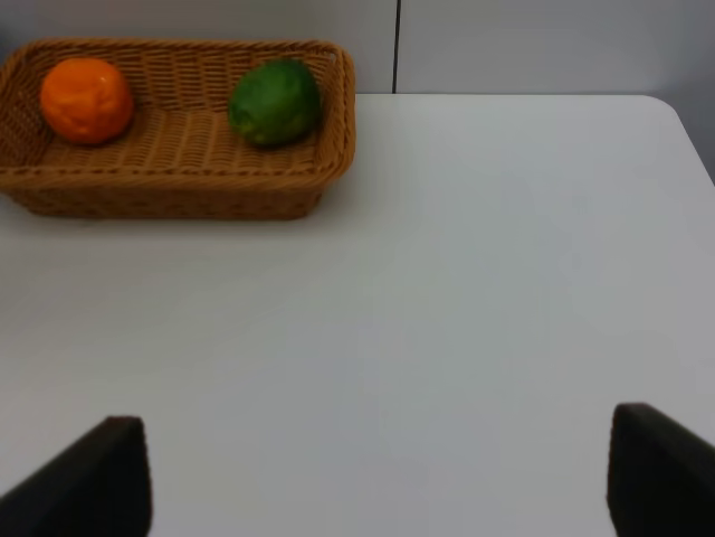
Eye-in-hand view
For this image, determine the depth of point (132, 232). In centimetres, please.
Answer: 56.6 cm
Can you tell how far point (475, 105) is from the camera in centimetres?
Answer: 71.3 cm
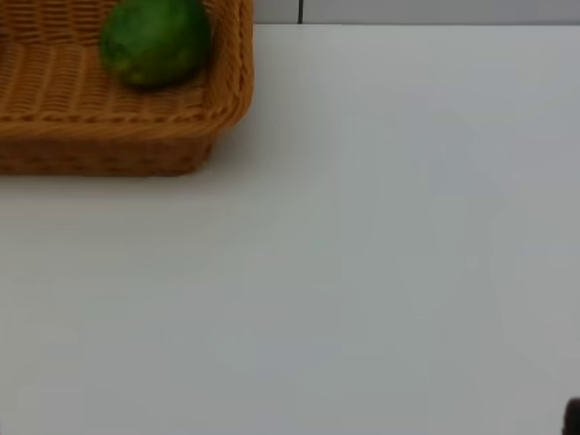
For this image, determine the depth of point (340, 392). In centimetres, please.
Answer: 44.9 cm
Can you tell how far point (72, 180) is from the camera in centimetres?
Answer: 56.9 cm
